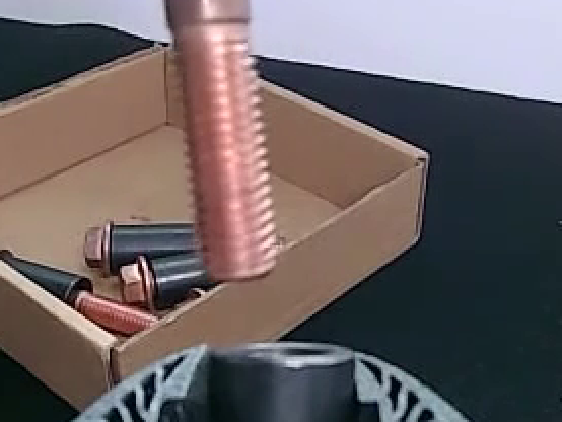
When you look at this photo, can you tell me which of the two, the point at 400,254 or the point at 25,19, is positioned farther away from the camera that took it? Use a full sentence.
When the point at 400,254 and the point at 25,19 are compared by camera distance, the farther is the point at 25,19.
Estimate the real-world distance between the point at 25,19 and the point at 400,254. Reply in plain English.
Straight-line distance, the point at 25,19 to the point at 400,254: 324 mm.
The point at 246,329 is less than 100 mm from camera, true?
nope
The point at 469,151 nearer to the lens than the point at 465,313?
nope
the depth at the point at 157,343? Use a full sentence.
The range from the camera to the point at 157,343 is 273 mm.
